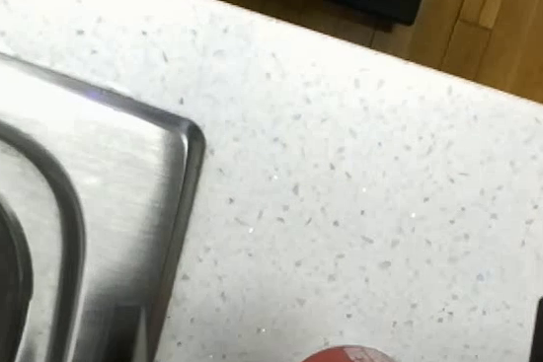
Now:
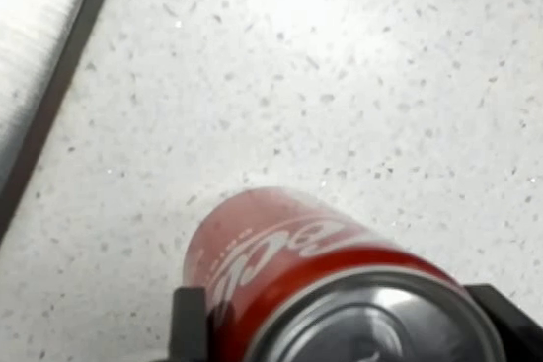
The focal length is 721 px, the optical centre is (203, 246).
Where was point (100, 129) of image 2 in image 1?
[200, 324]
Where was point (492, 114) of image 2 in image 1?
[534, 251]
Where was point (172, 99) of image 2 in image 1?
[254, 290]
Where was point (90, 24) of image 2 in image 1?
[179, 245]
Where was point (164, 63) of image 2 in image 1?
[243, 263]
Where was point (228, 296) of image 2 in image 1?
out of view
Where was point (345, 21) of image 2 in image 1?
[388, 200]
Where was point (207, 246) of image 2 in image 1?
out of view
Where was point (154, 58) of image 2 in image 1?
[234, 261]
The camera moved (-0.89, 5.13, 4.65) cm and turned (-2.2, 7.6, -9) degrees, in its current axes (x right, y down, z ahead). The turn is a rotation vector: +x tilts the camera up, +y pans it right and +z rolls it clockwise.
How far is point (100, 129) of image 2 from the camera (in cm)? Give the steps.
Same point in image 1: (200, 324)
Lens distortion: small
Without the rotation = (200, 324) rotated by (2.2, -7.6, 9) degrees = (94, 288)
Disparity in y = 288 - 129 = 159 px
Pixels from centre = 288 - 246 = 42 px
Depth = (focal length × move down - pixels from centre × move ahead) / disparity = (721 × 5.13 - 42 × 4.65) / 159 = (3698.73 - 195.3) / 159 = 3503.43 / 159 = 22.0 cm
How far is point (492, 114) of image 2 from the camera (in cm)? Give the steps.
Same point in image 1: (534, 251)
Lens distortion: small
Without the rotation = (534, 251) rotated by (2.2, -7.6, 9) degrees = (422, 266)
Disparity in y = 266 - 114 = 152 px
Pixels from centre = 266 - 246 = 20 px
Depth = (focal length × move down - pixels from centre × move ahead) / disparity = (721 × 5.13 - 20 × 4.65) / 152 = (3698.73 - 93) / 152 = 3605.73 / 152 = 23.7 cm
